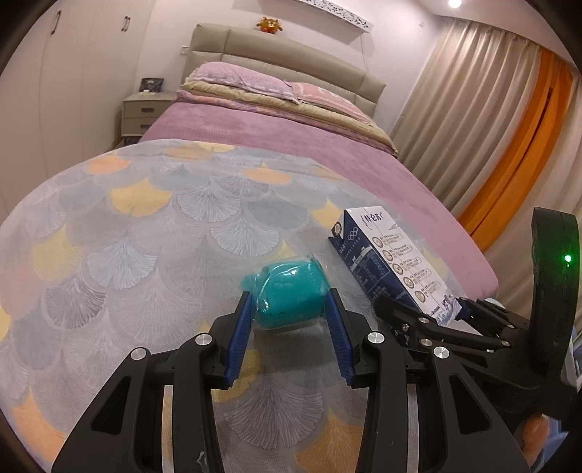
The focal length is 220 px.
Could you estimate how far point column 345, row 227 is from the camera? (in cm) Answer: 19.5 cm
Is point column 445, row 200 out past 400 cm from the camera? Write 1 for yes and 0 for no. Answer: 0
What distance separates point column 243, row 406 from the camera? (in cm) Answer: 9.8 cm
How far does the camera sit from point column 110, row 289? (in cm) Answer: 11.1 cm
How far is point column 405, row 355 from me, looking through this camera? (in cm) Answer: 7.1 cm
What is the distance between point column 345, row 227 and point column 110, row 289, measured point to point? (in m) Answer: 0.194 m
